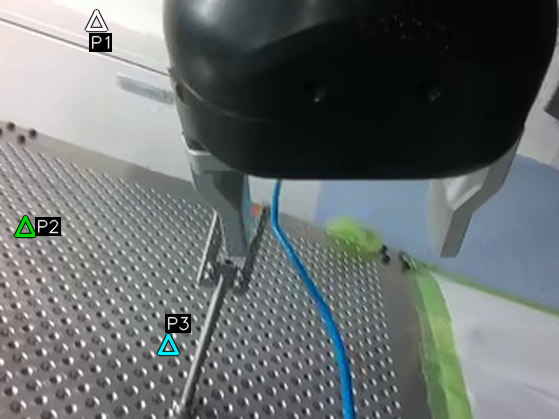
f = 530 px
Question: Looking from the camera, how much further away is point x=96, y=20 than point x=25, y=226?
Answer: 71.2 cm

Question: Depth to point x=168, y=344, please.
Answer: 43.2 cm

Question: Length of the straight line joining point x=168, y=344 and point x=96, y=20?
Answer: 102.2 cm

